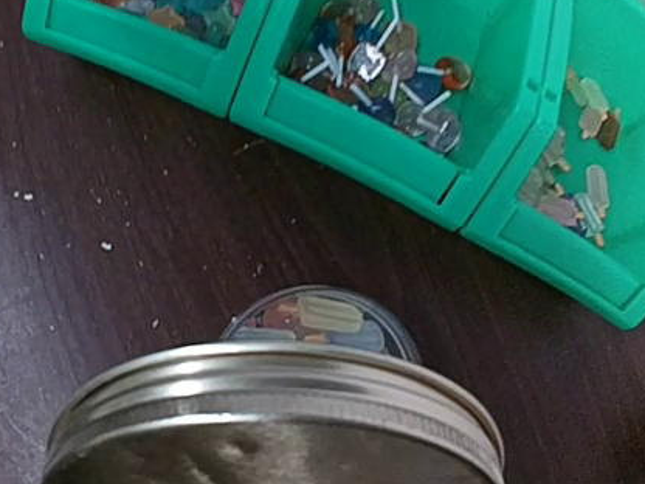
Less than 12 centimeters from the camera: is that where pixel <510, 314> is?
No.
Say whether the round tan jar lid seen at <279, 475> sits closer to the lens than pixel <127, 182> does.
Yes.
Need to know if pixel <501, 135> is further from the camera than pixel <565, 160>.
No.
What distance separates pixel <186, 326> from the camera? Answer in centimeters. Round it.
~24 centimeters.
What's the distance from my viewpoint to pixel <81, 379>? Answer in centimeters. Round it.
~22 centimeters.
